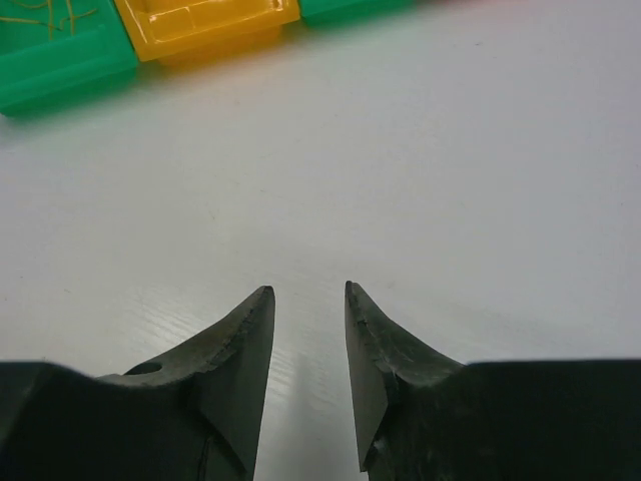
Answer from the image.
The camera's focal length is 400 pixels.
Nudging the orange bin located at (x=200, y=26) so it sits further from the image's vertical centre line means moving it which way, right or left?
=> left
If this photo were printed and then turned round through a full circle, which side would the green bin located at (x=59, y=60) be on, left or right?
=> left
